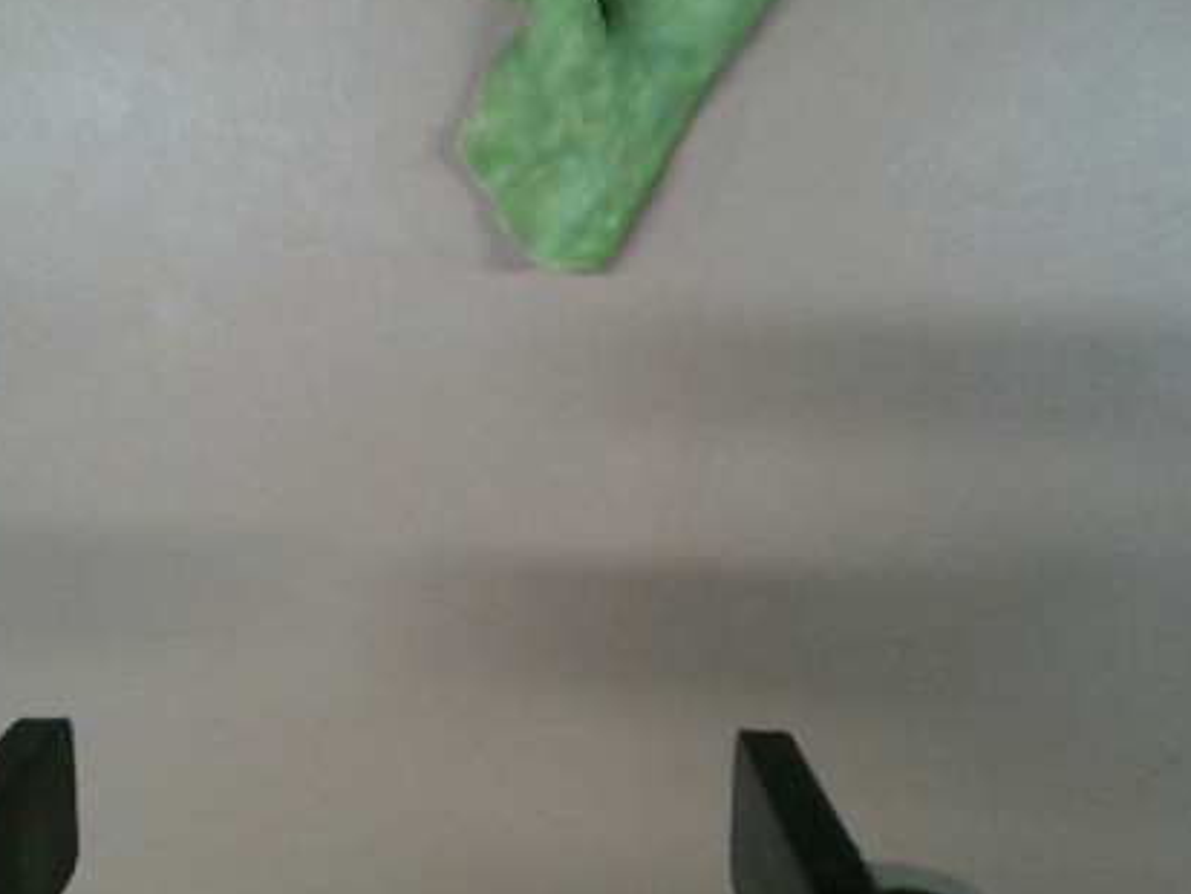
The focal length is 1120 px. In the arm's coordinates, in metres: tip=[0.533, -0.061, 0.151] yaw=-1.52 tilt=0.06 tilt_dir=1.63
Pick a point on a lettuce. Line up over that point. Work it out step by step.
Lettuce: at (589, 33)
Where the gripper would land: (472, 531)
Gap right in the picture ~ 0.034 m
Gap up in the picture ~ 0.134 m
Picture right, in the arm's axes = (cos(yaw), sin(yaw)) = (cos(-1.52), sin(-1.52)) = (0.051, -0.999)
Picture up, in the arm's axes = (-sin(yaw), cos(yaw)) = (0.999, 0.051)
Move = gap right * picture right + gap up * picture up = 0.034 * (0.051, -0.999) + 0.134 * (0.999, 0.051) = (0.136, -0.027) m
Goal = tip + move = (0.533, -0.061) + (0.136, -0.027) = (0.669, -0.088) m
Length of the move = sqrt(0.136**2 + (-0.027)**2) = 0.139 m
Lined up before moving (within 0.02 m)? 0.139 >= 0.02, so no
